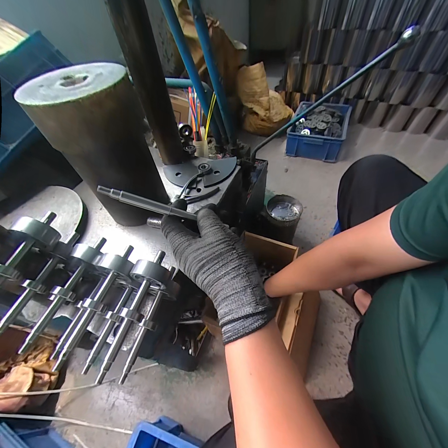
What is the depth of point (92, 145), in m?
0.33
